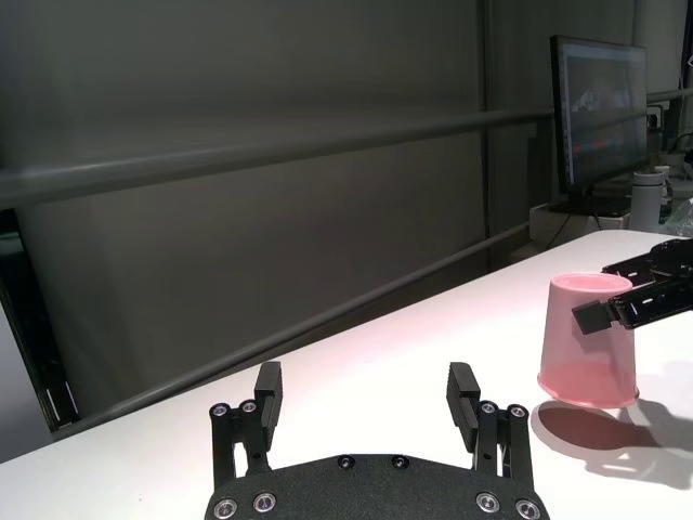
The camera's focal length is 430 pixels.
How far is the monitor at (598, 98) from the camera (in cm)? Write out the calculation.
True size ≈ 36.0 cm
Opposite edges: (597, 42), (601, 180)
Size in pixels = sqrt((601 - 597)^2 + (180 - 42)^2) = 138 px
Depth = focal length * true size / size in pixels = 430 * 36.0 / 138 = 112.2 cm
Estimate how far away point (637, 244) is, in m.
0.740
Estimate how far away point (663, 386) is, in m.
0.371
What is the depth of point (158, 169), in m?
0.604
